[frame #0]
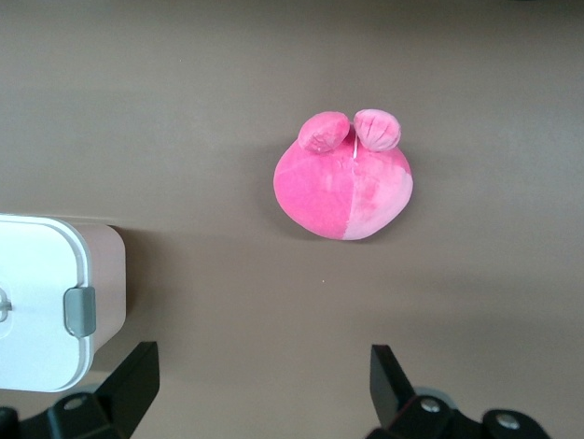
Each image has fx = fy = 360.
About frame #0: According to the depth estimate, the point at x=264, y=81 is 56.5 cm from the camera.
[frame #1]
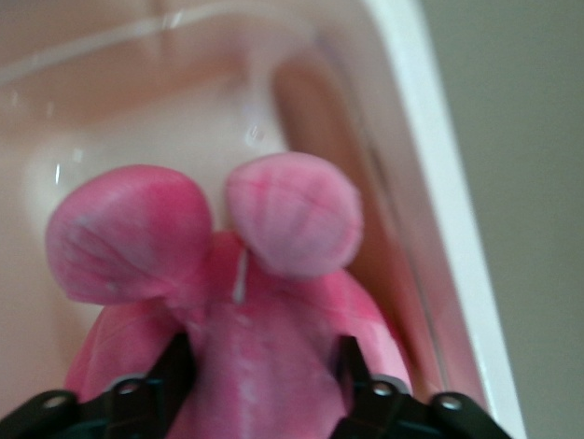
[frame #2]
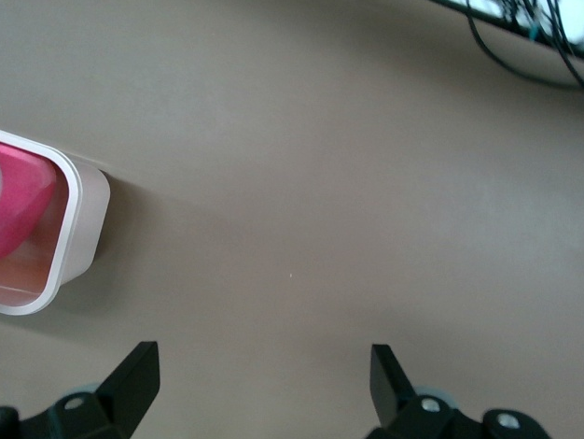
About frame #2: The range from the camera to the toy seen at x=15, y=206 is 47.1 cm.
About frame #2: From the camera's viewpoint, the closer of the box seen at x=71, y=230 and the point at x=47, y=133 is the box seen at x=71, y=230.
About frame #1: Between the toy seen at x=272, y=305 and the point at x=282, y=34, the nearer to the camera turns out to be the toy seen at x=272, y=305.
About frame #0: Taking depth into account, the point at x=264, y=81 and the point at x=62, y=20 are 35.1 cm apart.
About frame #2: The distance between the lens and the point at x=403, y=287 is 62.5 cm.
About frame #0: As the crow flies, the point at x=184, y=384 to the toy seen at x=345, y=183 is 46.0 cm.
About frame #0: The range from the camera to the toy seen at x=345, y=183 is 42.9 cm.
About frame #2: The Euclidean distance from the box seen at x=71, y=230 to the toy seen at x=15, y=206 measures 7.9 cm.
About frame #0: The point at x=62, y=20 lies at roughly 58.7 cm from the camera.
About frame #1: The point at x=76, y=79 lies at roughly 22.4 cm from the camera.
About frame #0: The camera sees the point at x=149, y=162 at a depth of 59.4 cm.
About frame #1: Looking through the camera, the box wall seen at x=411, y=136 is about 24.2 cm away.
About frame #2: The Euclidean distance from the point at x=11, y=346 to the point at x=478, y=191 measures 86.5 cm.
